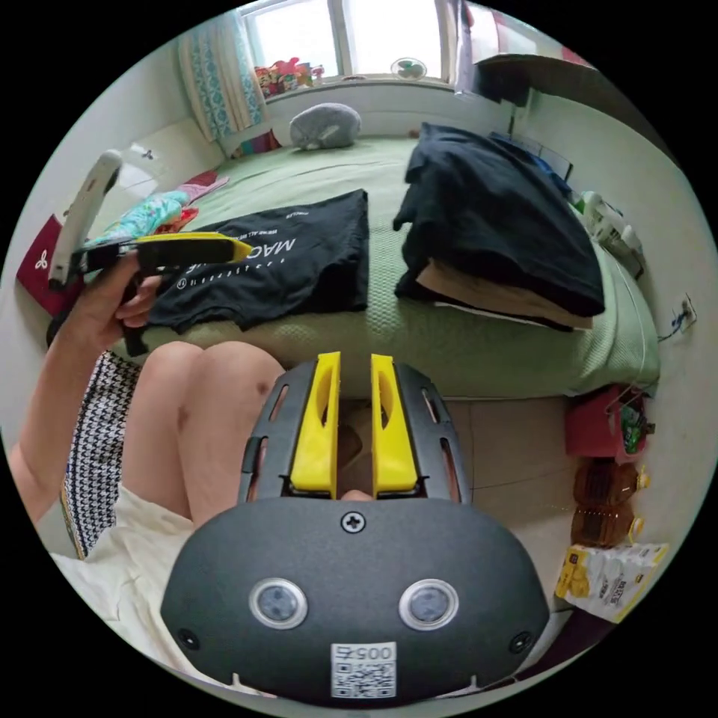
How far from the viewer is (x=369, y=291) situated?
0.947 feet

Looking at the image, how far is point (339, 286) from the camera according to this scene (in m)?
0.28

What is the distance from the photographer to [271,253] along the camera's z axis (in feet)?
1.14

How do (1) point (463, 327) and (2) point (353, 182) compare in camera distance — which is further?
(2) point (353, 182)

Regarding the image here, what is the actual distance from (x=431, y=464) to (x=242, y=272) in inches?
16.16

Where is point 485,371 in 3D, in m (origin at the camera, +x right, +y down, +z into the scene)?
(0.179, 0.012, 0.271)

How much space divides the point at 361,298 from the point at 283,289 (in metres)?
0.12

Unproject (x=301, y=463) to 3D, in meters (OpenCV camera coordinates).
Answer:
(-0.020, 0.034, 0.064)

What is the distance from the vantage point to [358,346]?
0.29 m

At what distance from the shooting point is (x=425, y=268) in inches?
8.83

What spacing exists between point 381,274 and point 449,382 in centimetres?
18.8

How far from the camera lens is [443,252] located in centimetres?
17.4

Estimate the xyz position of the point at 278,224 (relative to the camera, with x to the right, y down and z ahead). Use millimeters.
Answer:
(-187, -313, 392)

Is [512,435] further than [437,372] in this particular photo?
Yes

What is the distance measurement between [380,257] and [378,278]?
50 mm

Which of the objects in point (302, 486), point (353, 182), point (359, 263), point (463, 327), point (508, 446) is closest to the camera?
point (302, 486)

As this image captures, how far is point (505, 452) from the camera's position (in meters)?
0.58

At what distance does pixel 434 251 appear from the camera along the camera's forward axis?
0.18 meters

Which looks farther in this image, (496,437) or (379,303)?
(496,437)

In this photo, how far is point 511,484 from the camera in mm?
534

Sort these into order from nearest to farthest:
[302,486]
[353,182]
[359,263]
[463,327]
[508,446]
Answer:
[302,486] → [463,327] → [359,263] → [353,182] → [508,446]

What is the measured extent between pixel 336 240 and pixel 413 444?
34.4 centimetres

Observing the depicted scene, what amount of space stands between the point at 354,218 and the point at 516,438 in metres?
0.82
